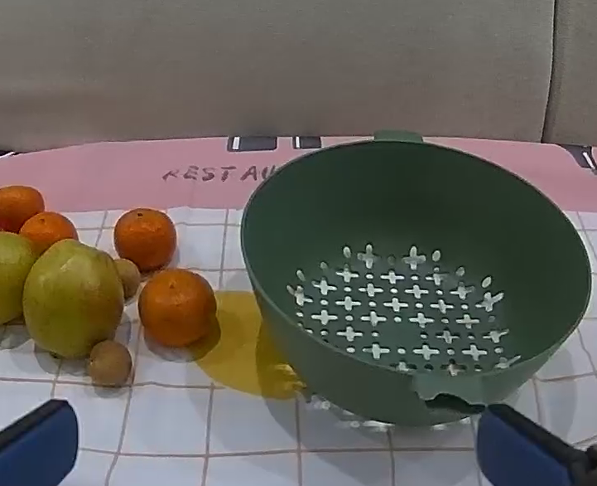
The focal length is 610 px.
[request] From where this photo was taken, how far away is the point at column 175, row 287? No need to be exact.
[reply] I'd say 36 cm.
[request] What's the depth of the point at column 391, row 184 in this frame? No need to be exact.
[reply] Depth: 41 cm.
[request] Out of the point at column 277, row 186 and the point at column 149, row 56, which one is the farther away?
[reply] The point at column 149, row 56, by depth.
